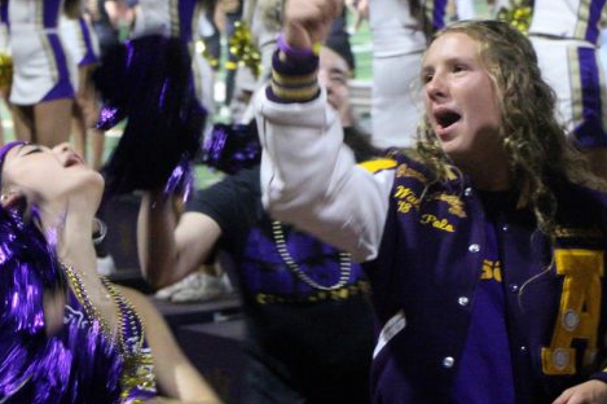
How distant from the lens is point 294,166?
2242 millimetres

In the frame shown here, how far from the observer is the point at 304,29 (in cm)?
214

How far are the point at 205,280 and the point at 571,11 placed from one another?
1.70m

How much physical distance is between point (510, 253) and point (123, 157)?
60 cm

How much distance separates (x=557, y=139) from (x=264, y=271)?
2.82 feet

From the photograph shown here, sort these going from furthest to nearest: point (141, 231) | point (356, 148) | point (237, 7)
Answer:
point (237, 7)
point (356, 148)
point (141, 231)

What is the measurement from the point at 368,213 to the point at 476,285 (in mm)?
196

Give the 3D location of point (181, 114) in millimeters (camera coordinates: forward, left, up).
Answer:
(2304, 179, 129)

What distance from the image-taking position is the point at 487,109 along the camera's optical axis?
96.4 inches

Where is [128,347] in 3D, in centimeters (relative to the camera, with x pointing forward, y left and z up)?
(229, 26, -21)

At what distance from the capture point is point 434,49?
2509mm

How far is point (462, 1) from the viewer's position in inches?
532

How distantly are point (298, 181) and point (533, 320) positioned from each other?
43 centimetres

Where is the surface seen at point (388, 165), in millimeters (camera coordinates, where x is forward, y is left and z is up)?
(2512, -136, 59)

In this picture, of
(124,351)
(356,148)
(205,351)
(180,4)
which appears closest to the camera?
(124,351)

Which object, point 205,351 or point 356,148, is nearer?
point 356,148

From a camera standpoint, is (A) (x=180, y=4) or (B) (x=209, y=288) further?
(A) (x=180, y=4)

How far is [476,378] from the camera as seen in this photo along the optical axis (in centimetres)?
235

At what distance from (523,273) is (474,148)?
0.22 meters

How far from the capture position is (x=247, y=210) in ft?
10.5

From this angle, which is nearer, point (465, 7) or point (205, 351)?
point (205, 351)

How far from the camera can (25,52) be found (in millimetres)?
8098

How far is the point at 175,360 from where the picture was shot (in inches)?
94.2
